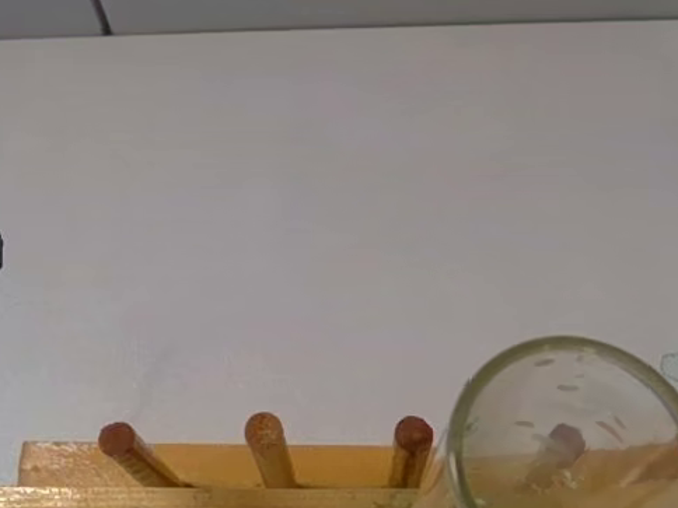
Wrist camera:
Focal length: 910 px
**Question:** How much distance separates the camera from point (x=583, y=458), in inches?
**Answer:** Depth: 2.8 in.

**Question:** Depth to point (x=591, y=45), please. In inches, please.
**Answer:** It's 12.8 in away.

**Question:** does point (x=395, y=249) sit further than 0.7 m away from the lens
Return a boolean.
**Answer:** false

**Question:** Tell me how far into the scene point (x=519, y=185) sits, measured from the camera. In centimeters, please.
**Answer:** 30.0 cm.

